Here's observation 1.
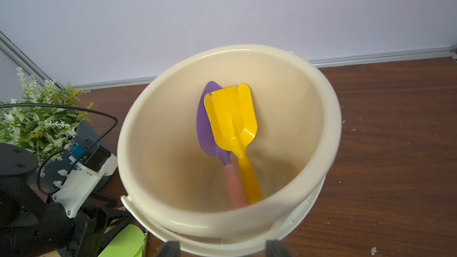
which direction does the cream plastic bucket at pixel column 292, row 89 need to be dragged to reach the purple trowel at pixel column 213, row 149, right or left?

left

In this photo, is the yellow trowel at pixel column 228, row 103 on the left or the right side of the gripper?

right

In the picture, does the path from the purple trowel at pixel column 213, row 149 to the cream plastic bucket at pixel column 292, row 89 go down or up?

up

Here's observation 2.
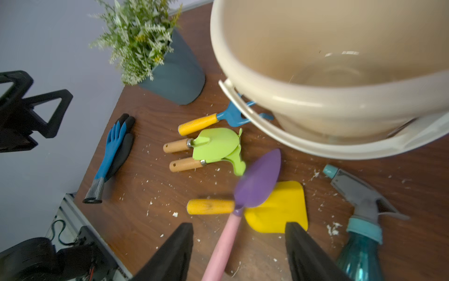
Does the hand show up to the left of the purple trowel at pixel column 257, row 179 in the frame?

yes

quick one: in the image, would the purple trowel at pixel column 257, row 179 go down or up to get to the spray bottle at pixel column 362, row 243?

down

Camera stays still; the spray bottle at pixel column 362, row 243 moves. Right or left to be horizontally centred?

left

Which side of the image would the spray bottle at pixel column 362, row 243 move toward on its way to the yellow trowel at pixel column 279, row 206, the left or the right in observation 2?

left

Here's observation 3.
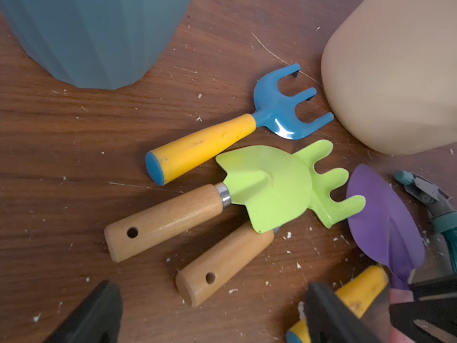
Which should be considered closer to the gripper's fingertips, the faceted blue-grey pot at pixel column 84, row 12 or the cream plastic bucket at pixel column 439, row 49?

the faceted blue-grey pot

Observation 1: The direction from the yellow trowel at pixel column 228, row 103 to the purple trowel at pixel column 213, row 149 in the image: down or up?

down

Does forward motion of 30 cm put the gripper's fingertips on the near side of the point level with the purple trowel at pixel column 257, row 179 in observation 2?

no

